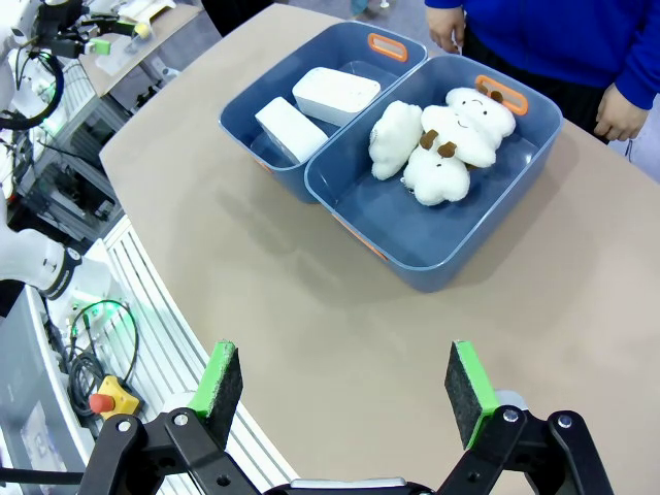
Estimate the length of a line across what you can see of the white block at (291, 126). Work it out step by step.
Actual size ≈ 5.2 cm
Edge pixels: (275, 143), (303, 115)
Size in the image = √((303 - 275)² + (143 - 115)²) = 40 px
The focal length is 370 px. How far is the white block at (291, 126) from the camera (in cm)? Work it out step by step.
Depth = focal length · actual size / size in the image = 370 · 5.2 / 40 = 48.1 cm
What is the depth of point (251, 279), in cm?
49.5
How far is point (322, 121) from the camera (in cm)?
56.0
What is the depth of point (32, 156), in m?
1.115
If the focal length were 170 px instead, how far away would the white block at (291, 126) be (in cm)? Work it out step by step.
Depth = focal length · actual size / size in the image = 170 · 5.2 / 40 = 22.1 cm
